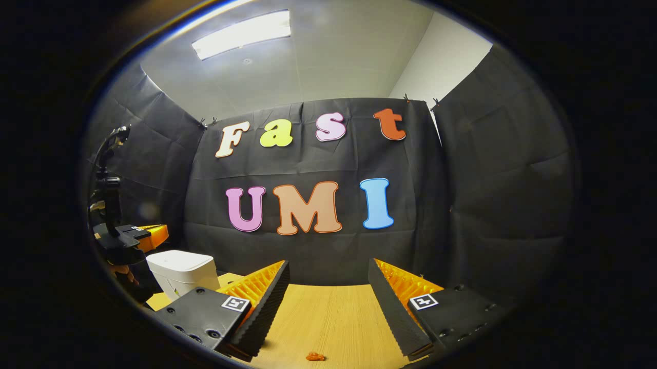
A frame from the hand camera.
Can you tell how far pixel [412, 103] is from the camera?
The distance from the camera to pixel [412, 103] is 902 mm.
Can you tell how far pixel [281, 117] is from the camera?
The distance from the camera to pixel [281, 117] is 1046 mm.
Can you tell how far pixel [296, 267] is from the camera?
The distance from the camera to pixel [296, 267] is 833 mm.
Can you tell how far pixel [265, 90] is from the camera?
The distance from the camera to pixel [265, 90] is 1900 mm.
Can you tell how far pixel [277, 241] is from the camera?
The distance from the camera to pixel [277, 241] is 864 mm.
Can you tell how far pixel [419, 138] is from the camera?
The distance from the camera to pixel [419, 138] is 839 mm.
